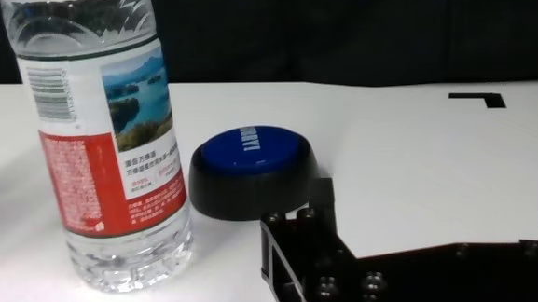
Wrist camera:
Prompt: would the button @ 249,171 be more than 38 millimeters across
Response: Yes

